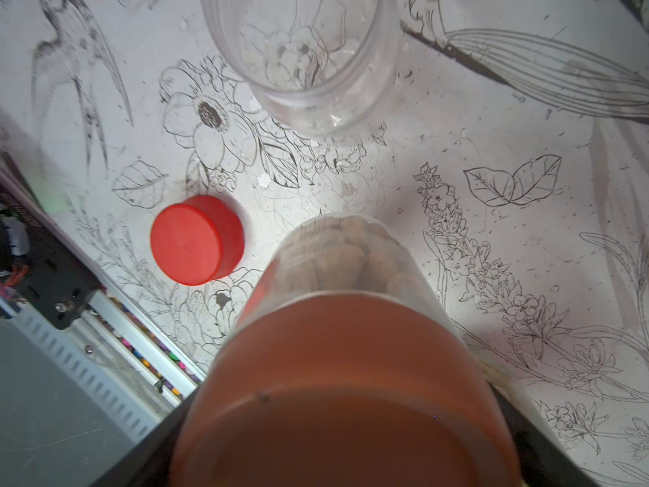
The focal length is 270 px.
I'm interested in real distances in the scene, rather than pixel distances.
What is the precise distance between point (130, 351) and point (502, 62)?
42.0 centimetres

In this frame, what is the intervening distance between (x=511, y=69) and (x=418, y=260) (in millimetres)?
144

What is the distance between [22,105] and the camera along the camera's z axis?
0.883 ft

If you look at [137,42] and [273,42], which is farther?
[137,42]

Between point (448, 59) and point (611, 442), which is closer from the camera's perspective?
point (448, 59)

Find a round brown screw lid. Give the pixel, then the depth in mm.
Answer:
[347,380], 55 mm

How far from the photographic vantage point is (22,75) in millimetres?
262

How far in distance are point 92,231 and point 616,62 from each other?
0.449 meters

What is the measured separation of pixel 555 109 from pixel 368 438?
234mm

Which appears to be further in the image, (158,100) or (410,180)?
(158,100)

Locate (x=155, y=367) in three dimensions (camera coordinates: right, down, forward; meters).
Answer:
(-0.177, 0.122, 0.304)

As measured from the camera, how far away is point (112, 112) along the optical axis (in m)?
0.252

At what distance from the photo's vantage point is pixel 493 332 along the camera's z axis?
0.729 ft

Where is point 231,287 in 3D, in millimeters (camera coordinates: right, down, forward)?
(-86, 38, 265)

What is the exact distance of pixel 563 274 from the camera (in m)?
0.202

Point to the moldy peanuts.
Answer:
(355,253)

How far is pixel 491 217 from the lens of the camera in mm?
204

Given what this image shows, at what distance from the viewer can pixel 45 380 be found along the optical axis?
1.102ft

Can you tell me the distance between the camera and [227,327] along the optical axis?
0.904 feet
